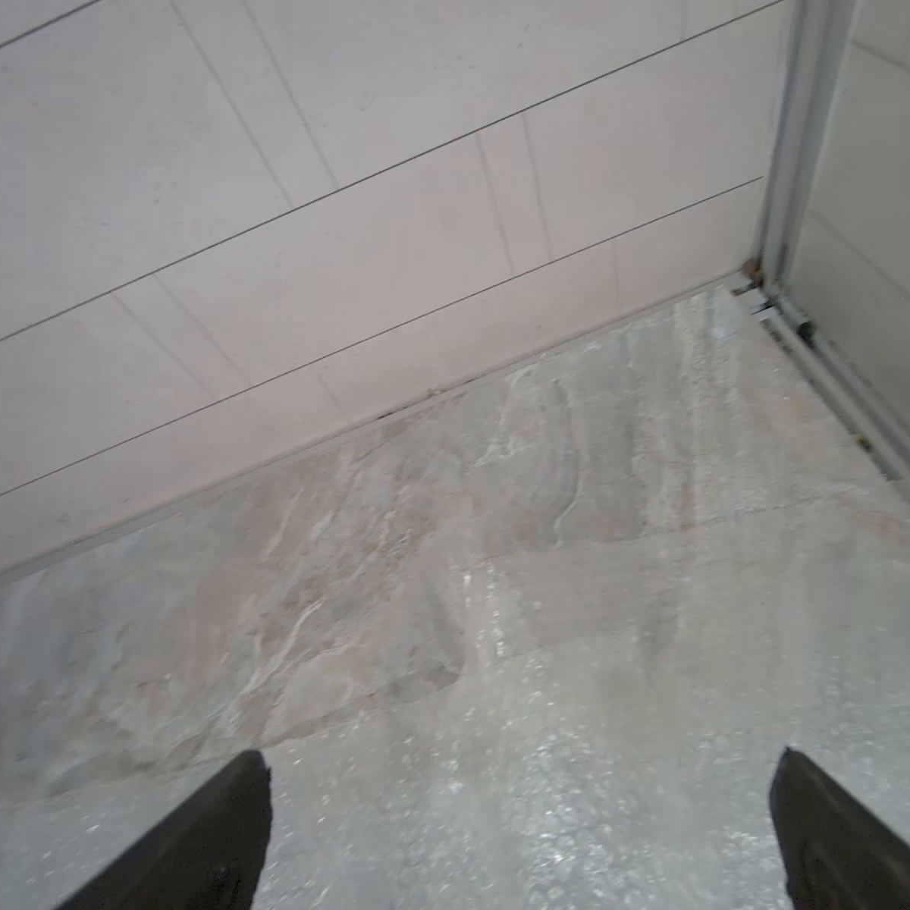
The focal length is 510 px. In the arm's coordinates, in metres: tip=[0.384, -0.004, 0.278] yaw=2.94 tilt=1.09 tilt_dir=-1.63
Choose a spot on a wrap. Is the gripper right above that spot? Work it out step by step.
Wrap: at (595, 788)
Spot straight below the gripper: (636, 823)
Error right in the image ≈ -0.023 m
Error up in the image ≈ 0.017 m
Image right, in the arm's axes = (cos(yaw), sin(yaw)) = (cos(2.94), sin(2.94)) = (-0.980, 0.200)
Image up, in the arm's axes = (-sin(yaw), cos(yaw)) = (-0.200, -0.980)
Move = error right × image right + error up × image up = -0.023 × (-0.980, 0.200) + 0.017 × (-0.200, -0.980) = (0.019, -0.021) m
Target = tip + move = (0.384, -0.004) + (0.019, -0.021) = (0.403, -0.025) m
Length of the move = √(0.019² + (-0.021)²) = 0.028 m
Lined up (within 0.02 m)? 0.028 ≥ 0.02, so no
